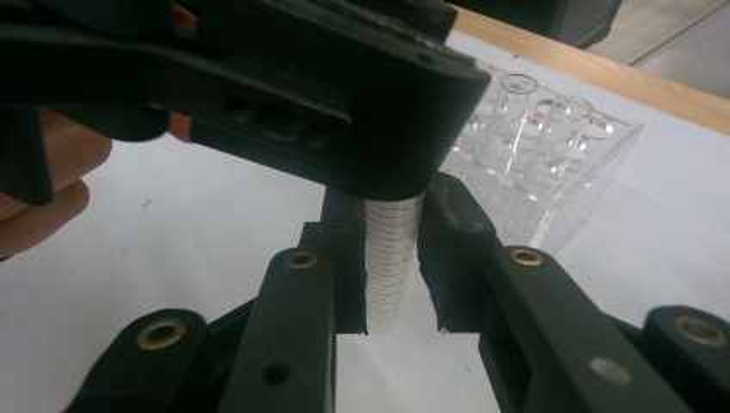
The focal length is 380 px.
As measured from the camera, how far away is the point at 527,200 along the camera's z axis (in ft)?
0.546

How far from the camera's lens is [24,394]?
0.179 m

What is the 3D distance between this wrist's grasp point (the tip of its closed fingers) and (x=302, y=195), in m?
0.161

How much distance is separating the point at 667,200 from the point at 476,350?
0.576ft

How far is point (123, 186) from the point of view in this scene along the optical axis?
273mm

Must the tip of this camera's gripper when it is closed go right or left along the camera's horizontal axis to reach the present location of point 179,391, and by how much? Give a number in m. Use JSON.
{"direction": "left", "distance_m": 0.036}

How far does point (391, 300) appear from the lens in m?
0.128

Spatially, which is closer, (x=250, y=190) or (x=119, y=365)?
(x=119, y=365)

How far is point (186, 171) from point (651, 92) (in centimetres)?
43.7

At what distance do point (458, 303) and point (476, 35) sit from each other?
18.00 inches

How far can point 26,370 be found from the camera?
18.7 centimetres

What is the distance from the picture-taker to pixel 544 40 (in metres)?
0.450

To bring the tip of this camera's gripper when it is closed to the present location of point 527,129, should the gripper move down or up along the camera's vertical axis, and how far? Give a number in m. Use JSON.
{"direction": "up", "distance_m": 0.046}

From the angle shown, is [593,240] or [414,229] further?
[593,240]

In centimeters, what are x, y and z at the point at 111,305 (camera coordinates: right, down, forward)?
(-14.3, 5.6, 21.0)

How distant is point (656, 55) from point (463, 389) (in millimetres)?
2228

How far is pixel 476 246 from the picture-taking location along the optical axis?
3.39 inches

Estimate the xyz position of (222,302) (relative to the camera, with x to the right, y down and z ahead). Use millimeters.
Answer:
(-79, 54, 209)

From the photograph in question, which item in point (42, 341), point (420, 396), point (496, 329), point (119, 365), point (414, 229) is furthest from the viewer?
point (42, 341)

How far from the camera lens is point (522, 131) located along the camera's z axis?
191 mm

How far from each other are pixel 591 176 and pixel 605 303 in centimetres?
8.0

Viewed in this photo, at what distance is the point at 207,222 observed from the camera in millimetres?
249

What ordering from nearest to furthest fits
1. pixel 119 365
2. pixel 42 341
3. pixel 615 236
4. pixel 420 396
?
pixel 119 365 < pixel 420 396 < pixel 42 341 < pixel 615 236

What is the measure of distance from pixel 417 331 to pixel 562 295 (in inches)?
5.30

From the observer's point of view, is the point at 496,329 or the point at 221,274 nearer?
the point at 496,329

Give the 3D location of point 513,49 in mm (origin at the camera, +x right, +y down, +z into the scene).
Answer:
(175, -185, 437)

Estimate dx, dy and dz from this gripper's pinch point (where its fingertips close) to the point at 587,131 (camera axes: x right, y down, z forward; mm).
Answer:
(104, -44, 75)
